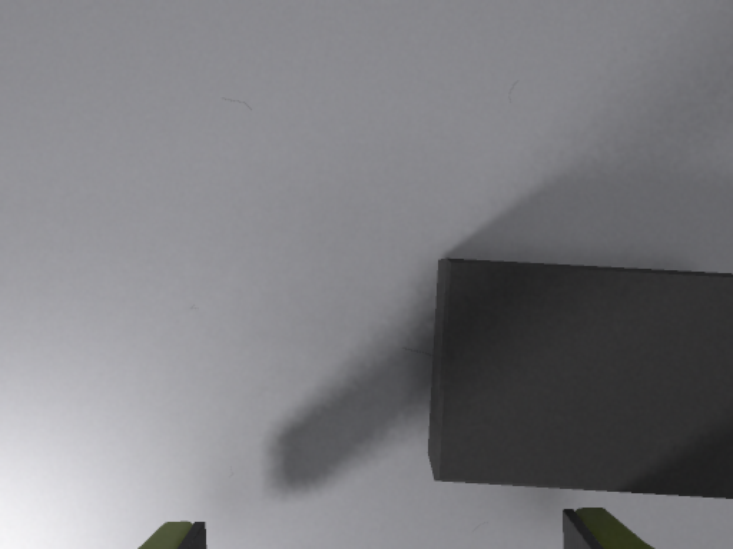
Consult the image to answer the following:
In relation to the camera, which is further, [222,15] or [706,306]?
[222,15]

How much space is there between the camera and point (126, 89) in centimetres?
16.0

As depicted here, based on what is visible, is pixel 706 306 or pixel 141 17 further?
pixel 141 17

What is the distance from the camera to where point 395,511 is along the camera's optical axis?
15.9cm

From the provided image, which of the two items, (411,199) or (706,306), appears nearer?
(706,306)

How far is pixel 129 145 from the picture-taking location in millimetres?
160

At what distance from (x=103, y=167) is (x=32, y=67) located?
28 millimetres

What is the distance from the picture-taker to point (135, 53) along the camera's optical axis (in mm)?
159

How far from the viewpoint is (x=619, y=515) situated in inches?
6.22

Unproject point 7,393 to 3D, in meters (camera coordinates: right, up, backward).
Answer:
(-0.082, -0.027, -0.161)

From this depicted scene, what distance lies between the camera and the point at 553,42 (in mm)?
157

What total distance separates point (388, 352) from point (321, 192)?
0.130ft

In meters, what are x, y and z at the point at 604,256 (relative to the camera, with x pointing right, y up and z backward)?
(0.054, 0.004, -0.158)

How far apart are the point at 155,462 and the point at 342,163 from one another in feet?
0.27

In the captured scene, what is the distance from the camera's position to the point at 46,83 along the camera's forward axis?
160mm

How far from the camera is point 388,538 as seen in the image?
0.16 meters

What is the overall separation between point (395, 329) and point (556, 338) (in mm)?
38
